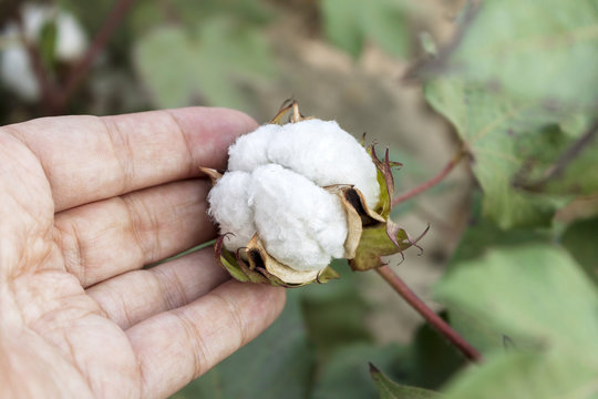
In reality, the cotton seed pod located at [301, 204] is 5.3 cm wide.
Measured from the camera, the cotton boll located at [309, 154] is 25.5 cm away.
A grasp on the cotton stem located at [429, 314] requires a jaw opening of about 0.3 cm.
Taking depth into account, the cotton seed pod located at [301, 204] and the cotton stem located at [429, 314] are 5.3 cm apart.
